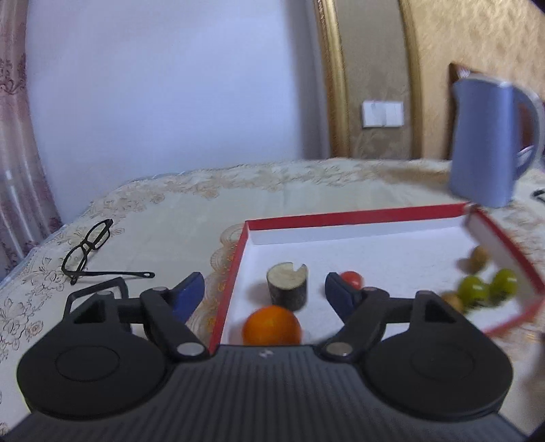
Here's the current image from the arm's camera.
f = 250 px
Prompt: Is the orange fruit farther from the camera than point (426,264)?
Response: nope

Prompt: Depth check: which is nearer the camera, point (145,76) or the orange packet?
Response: not in frame

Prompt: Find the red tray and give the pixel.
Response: (354,214)

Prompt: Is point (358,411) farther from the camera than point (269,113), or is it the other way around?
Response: point (269,113)

